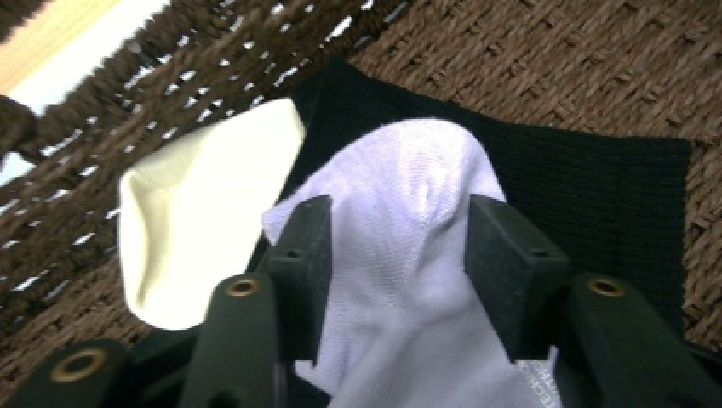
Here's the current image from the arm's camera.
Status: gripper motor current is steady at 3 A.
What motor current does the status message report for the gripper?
The reported gripper motor current is 3 A.
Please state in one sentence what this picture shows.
The picture shows a robotic gripper positioned over pieces of fabric, which appear to be socks or similar garments, inside a brown woven basket.
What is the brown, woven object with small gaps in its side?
A woven basket
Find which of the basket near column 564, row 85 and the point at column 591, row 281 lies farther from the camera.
the basket near column 564, row 85
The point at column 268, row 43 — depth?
~134 mm
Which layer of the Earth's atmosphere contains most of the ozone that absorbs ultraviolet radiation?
The stratosphere contains most of the Earth's ozone.
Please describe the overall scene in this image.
A brown woven basket holds several pieces of fabric: a pale lavender one, a pale yellow one and a black ribbed one. The dark jaws of a gripper extend from the bottom of the view on either side of the lavender fabric. A bright surface and a strip of light wood colour are visible beyond the basket at the upper left.
